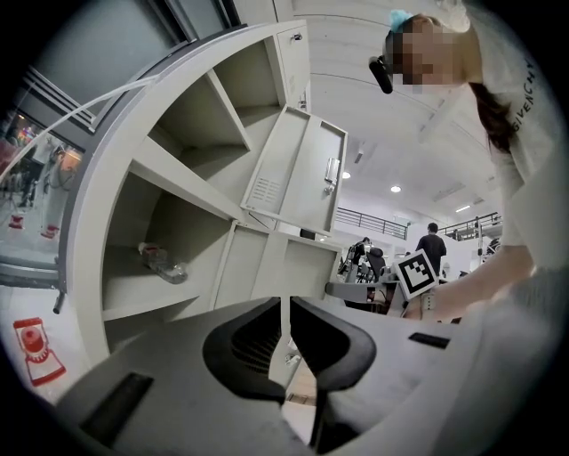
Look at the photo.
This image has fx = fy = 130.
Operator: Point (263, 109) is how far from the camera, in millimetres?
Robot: 421 mm
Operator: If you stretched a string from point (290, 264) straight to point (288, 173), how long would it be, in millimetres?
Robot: 253 mm
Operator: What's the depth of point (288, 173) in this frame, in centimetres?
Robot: 37.5 cm
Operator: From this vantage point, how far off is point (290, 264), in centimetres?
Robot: 30.5 cm
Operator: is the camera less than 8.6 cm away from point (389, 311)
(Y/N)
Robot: N
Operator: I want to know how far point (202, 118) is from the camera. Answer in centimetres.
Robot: 27.0 cm
